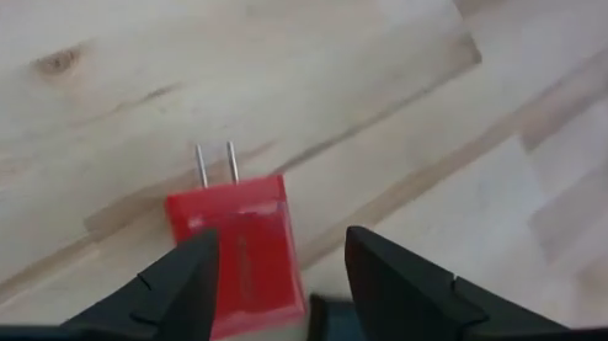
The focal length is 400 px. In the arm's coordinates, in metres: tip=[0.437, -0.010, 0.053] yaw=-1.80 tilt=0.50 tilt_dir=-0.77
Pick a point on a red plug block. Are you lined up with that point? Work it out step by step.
Red plug block: at (246, 252)
Spot straight below the gripper: (247, 231)
Error right in the picture ≈ -0.001 m
Error up in the picture ≈ -0.008 m
Picture right, in the arm's axes = (cos(yaw), sin(yaw)) = (cos(-1.80), sin(-1.80)) = (-0.227, -0.974)
Picture up, in the arm's axes = (-sin(yaw), cos(yaw)) = (0.974, -0.227)
Move = error right × picture right + error up × picture up = -0.001 × (-0.227, -0.974) + (-0.008) × (0.974, -0.227) = (-0.008, 0.003) m
New position = tip + move = (0.437, -0.010) + (-0.008, 0.003) = (0.429, -0.007) m
Length of the move = √((-0.008)² + 0.003²) = 0.009 m
Lined up (within 0.02 m)? 0.009 < 0.02, so yes
